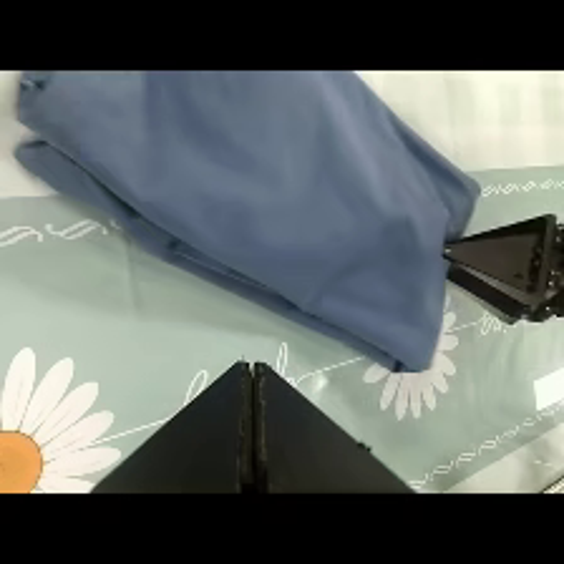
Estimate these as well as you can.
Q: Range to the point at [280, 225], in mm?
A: About 392 millimeters
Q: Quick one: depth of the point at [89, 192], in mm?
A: About 318 millimeters
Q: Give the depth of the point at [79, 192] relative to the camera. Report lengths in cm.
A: About 31.5 centimeters
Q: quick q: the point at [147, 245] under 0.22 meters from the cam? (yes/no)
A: No
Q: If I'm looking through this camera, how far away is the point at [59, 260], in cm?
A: About 30.9 centimeters
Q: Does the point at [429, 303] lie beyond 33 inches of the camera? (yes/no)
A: No
